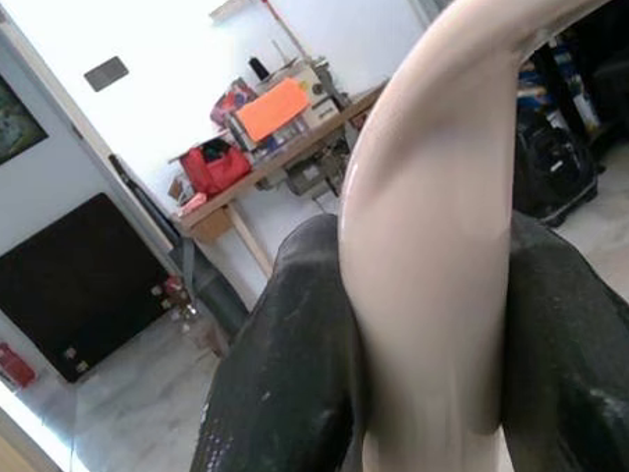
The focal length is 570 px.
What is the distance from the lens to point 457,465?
0.08 m

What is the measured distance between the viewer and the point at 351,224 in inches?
2.61

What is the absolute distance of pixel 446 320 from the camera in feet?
0.22

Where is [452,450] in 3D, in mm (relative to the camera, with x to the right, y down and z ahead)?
(20, 31, 78)

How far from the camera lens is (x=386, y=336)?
0.228 feet

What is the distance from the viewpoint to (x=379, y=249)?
0.07m

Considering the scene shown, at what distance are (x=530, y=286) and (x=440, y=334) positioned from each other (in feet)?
0.04

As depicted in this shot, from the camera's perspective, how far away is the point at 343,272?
0.236 ft

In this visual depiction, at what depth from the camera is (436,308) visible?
2.63 inches

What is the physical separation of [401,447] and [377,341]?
0.79 inches

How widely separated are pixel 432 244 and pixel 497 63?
0.02 meters

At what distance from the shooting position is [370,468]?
84 millimetres

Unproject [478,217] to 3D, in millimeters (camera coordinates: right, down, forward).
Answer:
(18, -2, 61)

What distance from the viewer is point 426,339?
0.07 meters

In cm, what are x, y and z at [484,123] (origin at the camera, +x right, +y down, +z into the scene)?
(1.8, -1.2, 5.7)
